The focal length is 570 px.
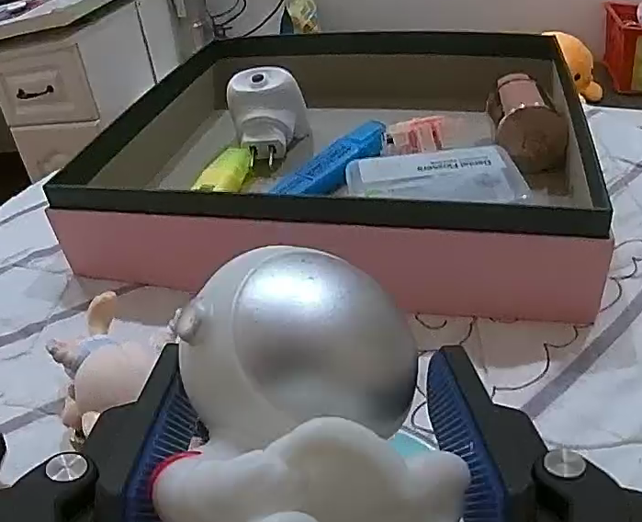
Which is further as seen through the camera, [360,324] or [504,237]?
[504,237]

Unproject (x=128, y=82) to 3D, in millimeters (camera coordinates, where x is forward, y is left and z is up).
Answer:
(1215, 448, 409)

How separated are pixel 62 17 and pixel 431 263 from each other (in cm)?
106.7

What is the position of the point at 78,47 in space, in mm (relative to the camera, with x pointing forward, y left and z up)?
(1031, 500, 432)

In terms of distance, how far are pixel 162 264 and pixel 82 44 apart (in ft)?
3.190

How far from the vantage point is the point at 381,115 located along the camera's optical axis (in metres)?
0.413

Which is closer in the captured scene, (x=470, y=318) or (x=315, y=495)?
(x=315, y=495)

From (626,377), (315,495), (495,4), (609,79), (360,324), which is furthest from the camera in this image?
(495,4)

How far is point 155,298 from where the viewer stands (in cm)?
28.7

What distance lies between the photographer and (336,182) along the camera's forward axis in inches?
13.26

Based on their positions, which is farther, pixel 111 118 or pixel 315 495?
pixel 111 118

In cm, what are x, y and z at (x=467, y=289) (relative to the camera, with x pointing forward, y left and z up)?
(24.0, -6.4, -1.3)

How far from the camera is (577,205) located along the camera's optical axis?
274 millimetres

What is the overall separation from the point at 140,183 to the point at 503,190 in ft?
0.757

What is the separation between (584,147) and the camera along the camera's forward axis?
0.259 m

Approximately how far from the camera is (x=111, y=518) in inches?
2.74

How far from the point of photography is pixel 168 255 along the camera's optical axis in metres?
0.278

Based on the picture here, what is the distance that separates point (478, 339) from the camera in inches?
9.38

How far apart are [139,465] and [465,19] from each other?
1433mm

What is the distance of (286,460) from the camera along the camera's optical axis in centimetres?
7.4

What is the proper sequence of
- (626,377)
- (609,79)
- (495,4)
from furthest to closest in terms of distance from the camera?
(495,4), (609,79), (626,377)

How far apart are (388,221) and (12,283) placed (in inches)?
8.97

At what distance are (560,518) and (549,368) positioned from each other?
16.1 cm
